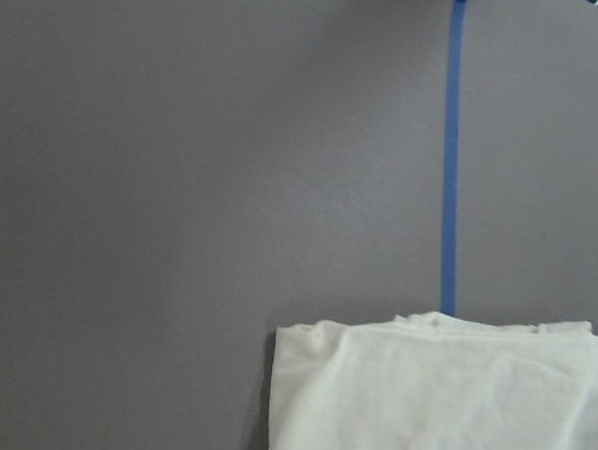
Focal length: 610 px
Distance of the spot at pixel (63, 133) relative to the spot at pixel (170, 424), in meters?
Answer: 0.139 m
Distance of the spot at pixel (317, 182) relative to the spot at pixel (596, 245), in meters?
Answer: 0.207 m
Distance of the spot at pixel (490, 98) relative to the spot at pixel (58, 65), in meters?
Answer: 0.265 m
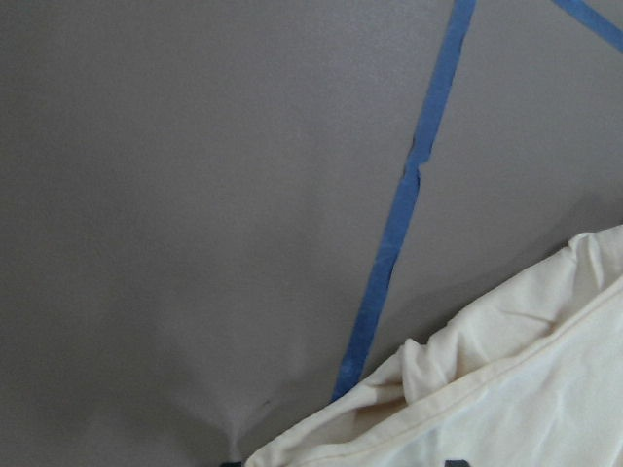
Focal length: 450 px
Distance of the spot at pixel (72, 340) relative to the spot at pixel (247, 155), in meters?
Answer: 0.080 m
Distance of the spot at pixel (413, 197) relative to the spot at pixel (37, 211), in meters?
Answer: 0.130 m
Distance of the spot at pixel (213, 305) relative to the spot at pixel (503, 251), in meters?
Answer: 0.126 m
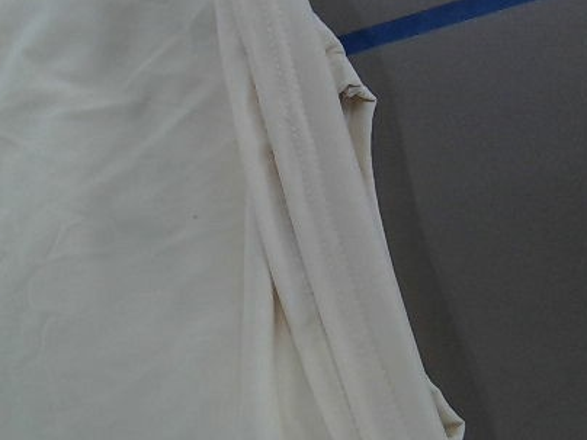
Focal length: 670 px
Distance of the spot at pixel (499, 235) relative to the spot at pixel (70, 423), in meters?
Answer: 0.230 m
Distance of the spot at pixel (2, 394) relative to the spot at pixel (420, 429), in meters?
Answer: 0.220 m
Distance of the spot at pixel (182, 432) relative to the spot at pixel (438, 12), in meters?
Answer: 0.229 m
